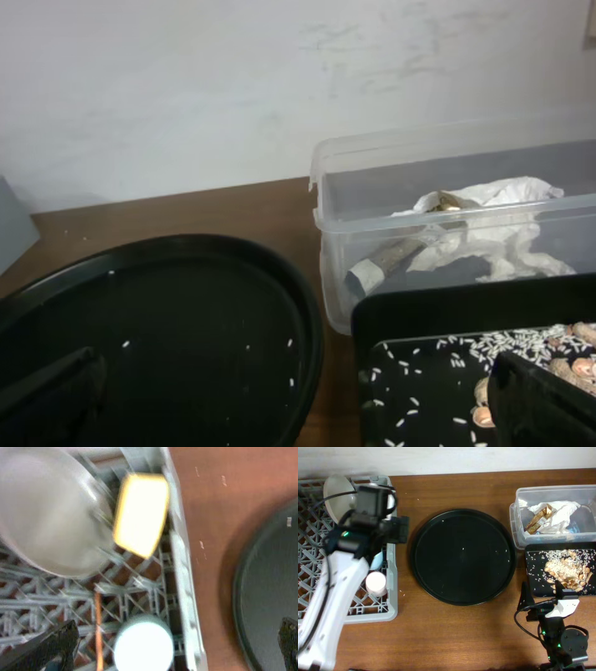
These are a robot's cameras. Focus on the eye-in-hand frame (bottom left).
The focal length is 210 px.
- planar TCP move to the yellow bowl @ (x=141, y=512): Left: 5 cm / up: 1 cm.
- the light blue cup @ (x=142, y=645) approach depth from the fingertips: 8 cm.
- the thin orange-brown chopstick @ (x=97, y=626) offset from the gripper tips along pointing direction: 17 cm.
